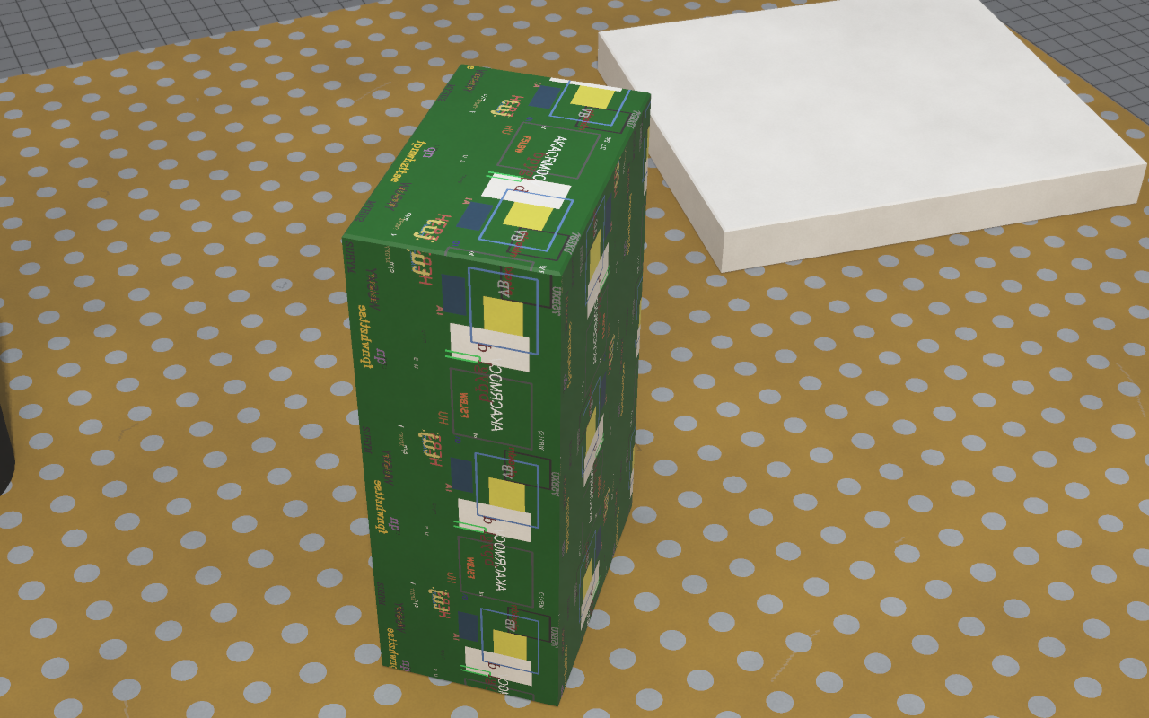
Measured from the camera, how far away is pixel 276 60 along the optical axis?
33.13 inches

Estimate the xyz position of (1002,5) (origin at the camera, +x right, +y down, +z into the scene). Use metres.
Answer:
(0.589, -0.487, 2.275)

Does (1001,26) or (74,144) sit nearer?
(74,144)

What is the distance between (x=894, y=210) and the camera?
0.709 metres

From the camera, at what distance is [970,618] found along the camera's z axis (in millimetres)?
554

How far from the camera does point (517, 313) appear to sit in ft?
1.400

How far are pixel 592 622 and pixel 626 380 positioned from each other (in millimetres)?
83

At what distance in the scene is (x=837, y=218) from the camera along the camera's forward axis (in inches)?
27.66

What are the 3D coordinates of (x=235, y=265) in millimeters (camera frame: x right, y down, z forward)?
(-145, -40, 704)

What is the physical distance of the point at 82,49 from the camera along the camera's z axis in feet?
7.055

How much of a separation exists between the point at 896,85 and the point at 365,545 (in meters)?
0.363

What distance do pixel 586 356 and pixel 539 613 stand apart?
8.5 centimetres

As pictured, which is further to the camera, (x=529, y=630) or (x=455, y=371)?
(x=529, y=630)

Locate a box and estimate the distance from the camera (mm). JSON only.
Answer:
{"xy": [862, 127], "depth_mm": 754}

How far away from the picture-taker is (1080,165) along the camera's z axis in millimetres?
731

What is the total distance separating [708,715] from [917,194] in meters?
0.285

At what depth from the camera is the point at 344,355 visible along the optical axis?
658 mm

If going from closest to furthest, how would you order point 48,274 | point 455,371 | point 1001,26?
point 455,371, point 48,274, point 1001,26
